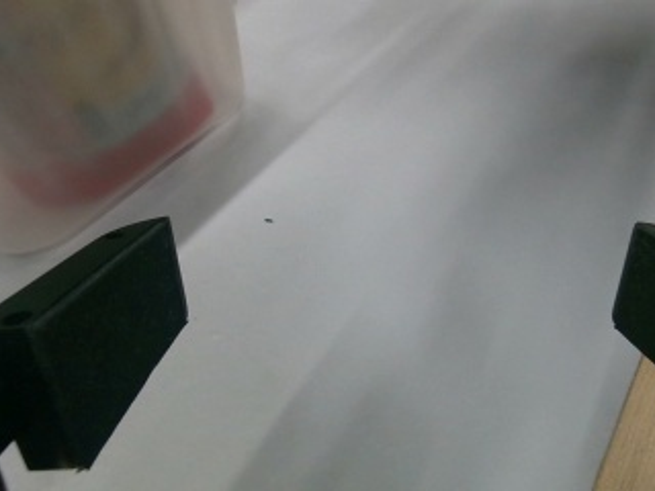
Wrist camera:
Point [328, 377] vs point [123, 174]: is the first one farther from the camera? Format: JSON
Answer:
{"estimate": false}
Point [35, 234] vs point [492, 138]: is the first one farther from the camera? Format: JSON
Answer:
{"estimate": false}
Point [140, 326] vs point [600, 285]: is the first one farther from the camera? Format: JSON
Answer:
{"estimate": false}
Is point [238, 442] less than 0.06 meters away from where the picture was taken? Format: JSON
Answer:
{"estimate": false}
